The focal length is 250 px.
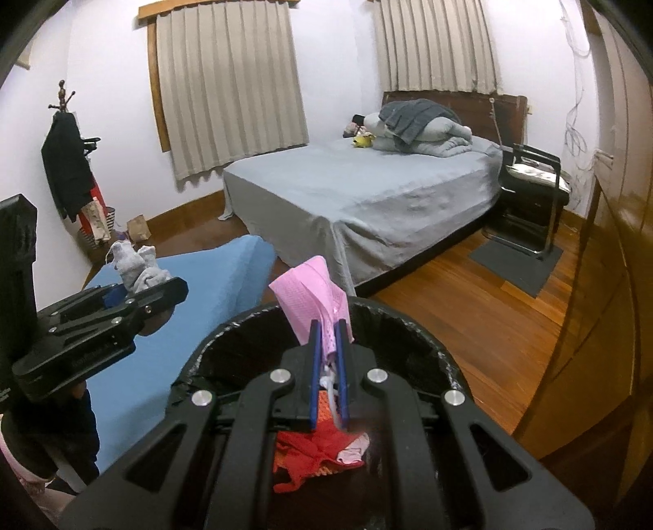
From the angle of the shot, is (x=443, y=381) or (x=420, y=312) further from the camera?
(x=420, y=312)

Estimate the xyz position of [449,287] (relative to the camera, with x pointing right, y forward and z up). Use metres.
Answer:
(0.572, 1.080, -0.094)

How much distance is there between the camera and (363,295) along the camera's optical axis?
108.0 centimetres

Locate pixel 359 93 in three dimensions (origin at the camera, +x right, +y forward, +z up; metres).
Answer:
(0.419, 2.760, 2.337)

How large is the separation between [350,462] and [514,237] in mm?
1679

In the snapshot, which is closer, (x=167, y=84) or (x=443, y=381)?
(x=443, y=381)

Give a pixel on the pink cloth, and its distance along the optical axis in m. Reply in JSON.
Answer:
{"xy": [310, 294], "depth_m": 0.139}

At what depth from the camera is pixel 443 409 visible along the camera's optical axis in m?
0.064

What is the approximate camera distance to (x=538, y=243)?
1.215 metres

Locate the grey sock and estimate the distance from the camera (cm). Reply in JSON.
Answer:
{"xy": [130, 269], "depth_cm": 13.6}

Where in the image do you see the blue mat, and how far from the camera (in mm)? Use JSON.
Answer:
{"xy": [196, 310], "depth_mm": 394}

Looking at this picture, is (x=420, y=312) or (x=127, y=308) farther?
(x=420, y=312)

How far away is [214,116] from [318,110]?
1264 millimetres

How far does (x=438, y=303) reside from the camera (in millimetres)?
1006

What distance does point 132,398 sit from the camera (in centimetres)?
23.9

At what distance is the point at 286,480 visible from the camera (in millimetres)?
250

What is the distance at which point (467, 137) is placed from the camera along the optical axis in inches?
58.20

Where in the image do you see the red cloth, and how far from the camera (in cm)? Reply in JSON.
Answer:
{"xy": [314, 453], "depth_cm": 27.8}

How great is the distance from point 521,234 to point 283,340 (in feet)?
5.682

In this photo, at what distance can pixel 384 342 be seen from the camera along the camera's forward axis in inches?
12.64

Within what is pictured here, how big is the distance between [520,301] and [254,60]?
3.058 meters

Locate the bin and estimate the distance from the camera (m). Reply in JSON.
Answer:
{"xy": [445, 366], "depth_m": 0.237}
